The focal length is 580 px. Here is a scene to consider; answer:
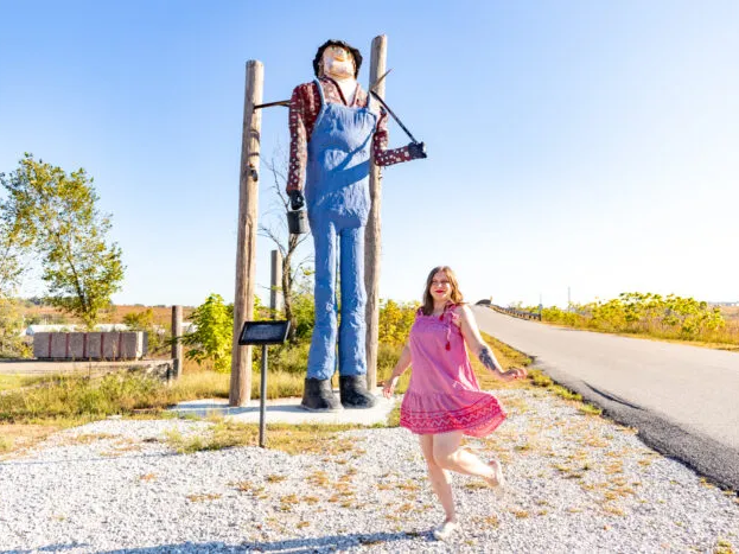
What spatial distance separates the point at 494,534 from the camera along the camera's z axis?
310 cm

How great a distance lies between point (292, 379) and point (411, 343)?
5.51 metres

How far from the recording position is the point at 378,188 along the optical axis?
7.55 m

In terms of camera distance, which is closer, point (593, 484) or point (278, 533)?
point (278, 533)

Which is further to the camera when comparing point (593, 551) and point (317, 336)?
point (317, 336)

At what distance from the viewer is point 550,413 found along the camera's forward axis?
6457mm

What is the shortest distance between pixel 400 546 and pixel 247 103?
17.9ft

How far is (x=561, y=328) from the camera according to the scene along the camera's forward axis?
25911 millimetres

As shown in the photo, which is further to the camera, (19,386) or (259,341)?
(19,386)

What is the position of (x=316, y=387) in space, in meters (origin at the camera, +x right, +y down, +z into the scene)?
(-0.59, 1.21, 6.31)

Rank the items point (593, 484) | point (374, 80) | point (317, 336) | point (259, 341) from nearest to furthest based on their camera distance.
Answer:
point (593, 484)
point (259, 341)
point (317, 336)
point (374, 80)

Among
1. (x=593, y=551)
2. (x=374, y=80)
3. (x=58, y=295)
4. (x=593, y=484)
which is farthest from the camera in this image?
(x=58, y=295)

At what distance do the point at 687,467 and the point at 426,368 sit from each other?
8.58 ft

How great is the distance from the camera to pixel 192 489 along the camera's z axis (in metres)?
3.81

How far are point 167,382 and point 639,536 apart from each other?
7.11 m

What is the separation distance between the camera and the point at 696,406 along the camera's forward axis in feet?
22.4

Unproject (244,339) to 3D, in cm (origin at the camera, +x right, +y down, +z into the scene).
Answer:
(-108, 55, 499)

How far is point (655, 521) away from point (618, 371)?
7.33 m

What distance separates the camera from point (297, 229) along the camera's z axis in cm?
605

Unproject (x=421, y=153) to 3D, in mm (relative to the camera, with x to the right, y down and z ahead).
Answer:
(584, -1382, 6451)

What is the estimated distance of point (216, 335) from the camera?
33.4 feet

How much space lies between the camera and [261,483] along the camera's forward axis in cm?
394

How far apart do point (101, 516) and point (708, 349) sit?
49.3 feet
